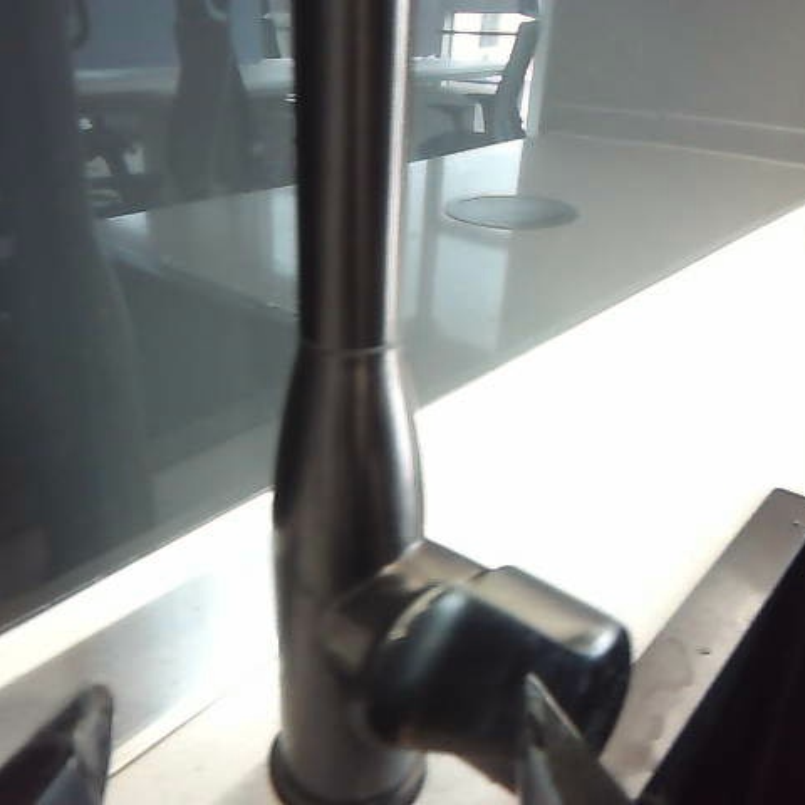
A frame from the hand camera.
what sideways move puts the gripper in line with the faucet?
Answer:
1.5 cm to the right
How far forward, along the gripper's axis, is the faucet from the tips of the jaws?
a: 4.8 cm
b: 1.0 cm
c: 2.2 cm
d: 10.5 cm
Answer:
a
